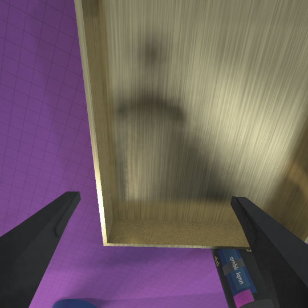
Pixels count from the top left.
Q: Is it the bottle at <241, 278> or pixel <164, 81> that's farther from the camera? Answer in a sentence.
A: In terms of distance to the camera, between the bottle at <241, 278> and pixel <164, 81> the larger belongs to the bottle at <241, 278>.
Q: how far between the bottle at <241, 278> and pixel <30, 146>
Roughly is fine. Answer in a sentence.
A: Measured point to point, the bottle at <241, 278> and pixel <30, 146> are 11 inches apart.
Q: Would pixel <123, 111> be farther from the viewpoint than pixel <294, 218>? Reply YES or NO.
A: NO
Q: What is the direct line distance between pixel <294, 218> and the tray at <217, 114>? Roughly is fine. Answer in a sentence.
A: distance from pixel <294, 218> to the tray at <217, 114> is roughly 7 inches
